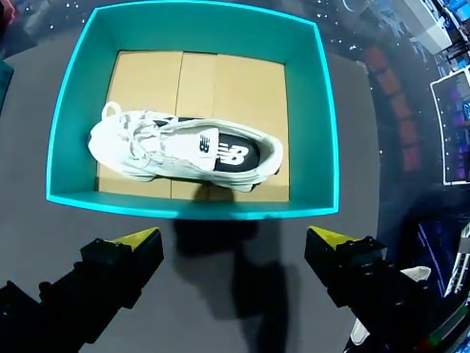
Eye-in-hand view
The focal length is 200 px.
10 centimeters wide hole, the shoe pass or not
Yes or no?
yes
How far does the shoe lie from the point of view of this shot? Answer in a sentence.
The shoe is at a depth of 24.3 centimeters.
